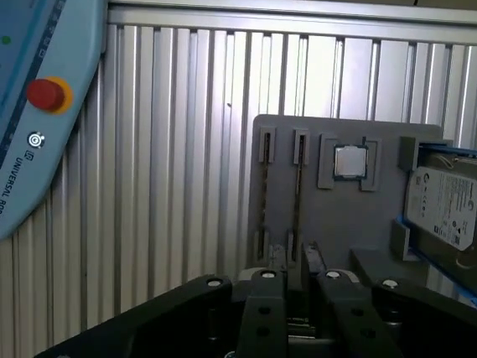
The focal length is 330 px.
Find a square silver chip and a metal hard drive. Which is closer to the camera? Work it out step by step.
Square silver chip: pixel (350, 161), depth ≈ 34.9 cm
Metal hard drive: pixel (456, 208), depth ≈ 26.8 cm
Comparison: 26.8 < 34.9
Closer to the camera: metal hard drive
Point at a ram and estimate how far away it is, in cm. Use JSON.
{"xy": [298, 198], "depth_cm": 36.2}
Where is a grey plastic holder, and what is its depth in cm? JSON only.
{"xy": [336, 227], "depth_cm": 36.8}
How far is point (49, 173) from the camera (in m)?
0.341
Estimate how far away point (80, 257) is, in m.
0.384
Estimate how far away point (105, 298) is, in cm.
38.7
